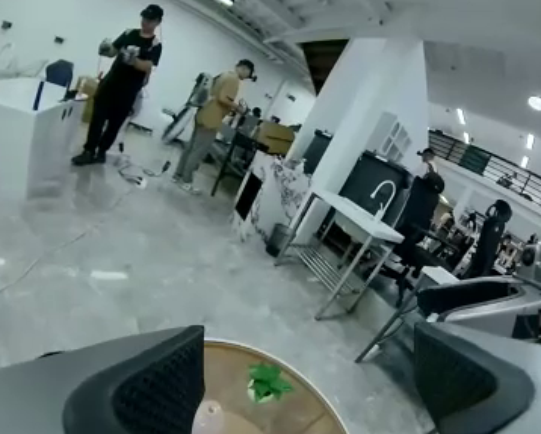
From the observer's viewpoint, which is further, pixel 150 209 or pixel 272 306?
pixel 150 209

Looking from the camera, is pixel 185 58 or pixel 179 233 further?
pixel 185 58

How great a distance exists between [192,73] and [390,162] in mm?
4292

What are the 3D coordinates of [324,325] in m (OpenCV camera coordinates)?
(0.370, 0.799, 1.541)

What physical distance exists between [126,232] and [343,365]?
1.701 m

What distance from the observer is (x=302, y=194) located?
88.57 inches

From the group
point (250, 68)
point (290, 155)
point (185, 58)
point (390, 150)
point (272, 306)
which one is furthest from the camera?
point (185, 58)

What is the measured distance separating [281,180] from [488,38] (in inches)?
89.01

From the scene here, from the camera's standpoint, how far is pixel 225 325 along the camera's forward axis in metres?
1.212

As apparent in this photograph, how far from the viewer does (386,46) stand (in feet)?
5.991

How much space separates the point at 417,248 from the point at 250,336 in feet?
5.198

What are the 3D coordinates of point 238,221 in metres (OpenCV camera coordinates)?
(-0.325, 0.045, 2.303)

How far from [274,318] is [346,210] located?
0.894 metres

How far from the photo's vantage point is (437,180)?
1.794m

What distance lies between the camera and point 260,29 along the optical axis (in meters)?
3.957

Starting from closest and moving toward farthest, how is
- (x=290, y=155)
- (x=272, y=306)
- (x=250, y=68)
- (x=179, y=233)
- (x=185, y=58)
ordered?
(x=272, y=306)
(x=179, y=233)
(x=250, y=68)
(x=290, y=155)
(x=185, y=58)

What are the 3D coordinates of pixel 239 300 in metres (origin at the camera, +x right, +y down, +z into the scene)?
(-0.209, 0.535, 1.450)

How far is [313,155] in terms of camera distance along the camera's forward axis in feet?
8.635

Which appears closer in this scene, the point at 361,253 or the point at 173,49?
the point at 361,253

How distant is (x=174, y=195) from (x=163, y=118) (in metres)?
2.893

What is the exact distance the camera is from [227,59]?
14.192 ft

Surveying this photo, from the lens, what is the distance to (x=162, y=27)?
3505 mm

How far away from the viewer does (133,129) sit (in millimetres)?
4213
